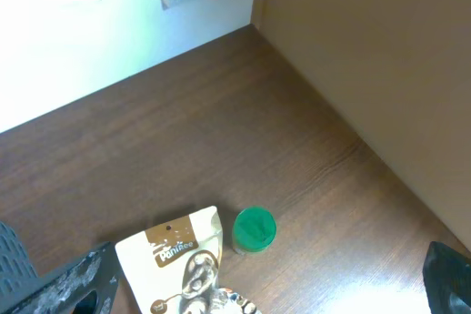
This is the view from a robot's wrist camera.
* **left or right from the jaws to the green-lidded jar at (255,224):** left
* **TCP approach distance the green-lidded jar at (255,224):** 292 mm
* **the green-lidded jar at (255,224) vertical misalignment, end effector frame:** 221 mm down
